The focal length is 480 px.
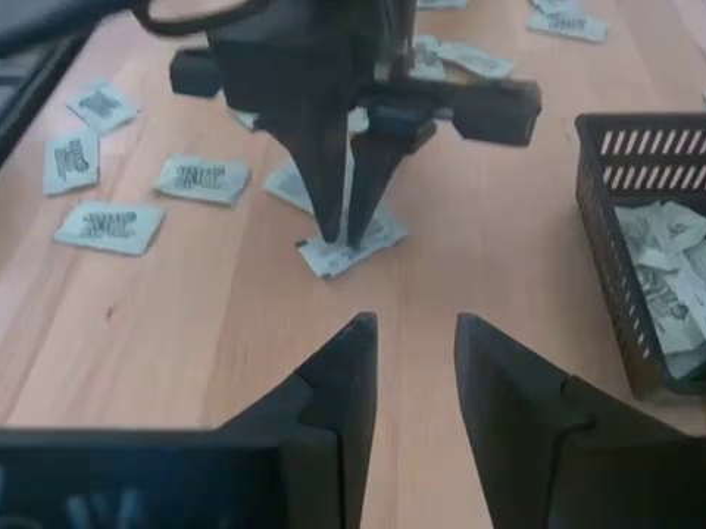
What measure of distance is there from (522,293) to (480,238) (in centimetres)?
4.2

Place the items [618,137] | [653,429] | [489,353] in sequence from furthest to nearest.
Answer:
1. [618,137]
2. [489,353]
3. [653,429]

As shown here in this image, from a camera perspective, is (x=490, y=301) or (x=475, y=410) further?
(x=490, y=301)

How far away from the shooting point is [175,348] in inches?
9.90

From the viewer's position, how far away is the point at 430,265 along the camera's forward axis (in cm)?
27.0

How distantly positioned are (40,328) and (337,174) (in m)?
0.183

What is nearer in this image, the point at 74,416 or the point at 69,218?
the point at 74,416

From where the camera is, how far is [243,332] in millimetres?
254

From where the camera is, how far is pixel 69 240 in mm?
297

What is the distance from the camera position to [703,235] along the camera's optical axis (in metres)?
0.253

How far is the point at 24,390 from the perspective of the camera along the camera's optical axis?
0.801ft

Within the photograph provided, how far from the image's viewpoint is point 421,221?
28.8 centimetres

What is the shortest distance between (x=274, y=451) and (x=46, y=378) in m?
0.266

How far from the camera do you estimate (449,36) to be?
40.2 cm

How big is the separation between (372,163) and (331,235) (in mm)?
54

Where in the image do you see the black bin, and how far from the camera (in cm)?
(705, 259), 24.2 cm

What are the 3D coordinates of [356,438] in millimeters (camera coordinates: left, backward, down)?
(-1, -69, 25)

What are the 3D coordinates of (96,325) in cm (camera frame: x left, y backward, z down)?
(14.0, -26.3, 3.3)
